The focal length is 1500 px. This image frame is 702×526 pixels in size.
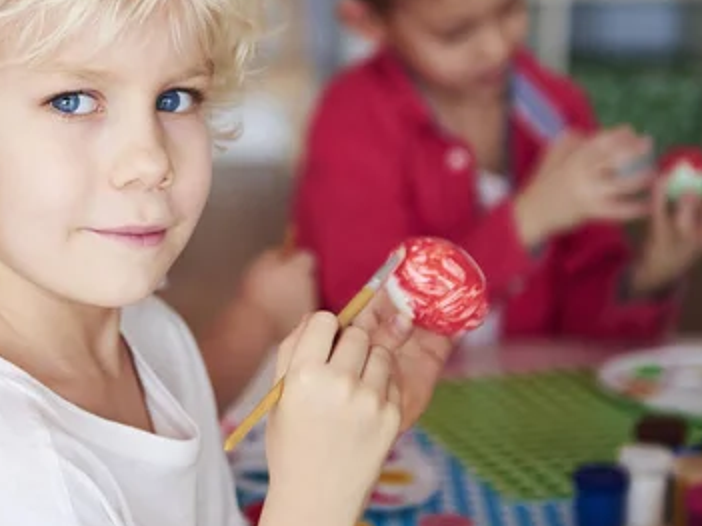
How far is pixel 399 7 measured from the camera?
198 cm

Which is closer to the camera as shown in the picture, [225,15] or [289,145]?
[225,15]

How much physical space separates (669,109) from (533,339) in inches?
136

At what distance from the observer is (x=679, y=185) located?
6.24 ft

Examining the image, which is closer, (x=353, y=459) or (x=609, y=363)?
(x=353, y=459)

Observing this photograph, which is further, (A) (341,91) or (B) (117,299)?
(A) (341,91)

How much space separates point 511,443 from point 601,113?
379 centimetres

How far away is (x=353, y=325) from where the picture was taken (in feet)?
3.22

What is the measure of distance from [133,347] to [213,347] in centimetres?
29

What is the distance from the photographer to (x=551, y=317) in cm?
219

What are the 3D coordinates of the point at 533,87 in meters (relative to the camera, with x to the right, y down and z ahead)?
(0.27, -0.26, 2.22)

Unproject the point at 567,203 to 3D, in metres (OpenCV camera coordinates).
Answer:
(0.26, -0.07, 1.83)

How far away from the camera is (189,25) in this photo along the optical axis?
1.00m

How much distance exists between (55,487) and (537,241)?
106 cm

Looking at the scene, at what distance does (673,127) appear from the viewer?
5241 mm

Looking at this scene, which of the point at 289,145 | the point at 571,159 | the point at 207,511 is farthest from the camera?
the point at 289,145

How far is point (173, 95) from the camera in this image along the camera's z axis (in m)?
1.03

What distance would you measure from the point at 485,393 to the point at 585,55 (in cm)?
400

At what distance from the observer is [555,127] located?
2222 mm

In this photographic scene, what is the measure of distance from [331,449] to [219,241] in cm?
371

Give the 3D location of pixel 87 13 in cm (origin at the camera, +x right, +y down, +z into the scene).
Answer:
(-17, -16, 94)

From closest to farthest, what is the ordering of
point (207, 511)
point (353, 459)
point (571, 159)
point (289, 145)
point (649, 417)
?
1. point (353, 459)
2. point (207, 511)
3. point (649, 417)
4. point (571, 159)
5. point (289, 145)

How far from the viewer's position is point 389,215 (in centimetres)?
203
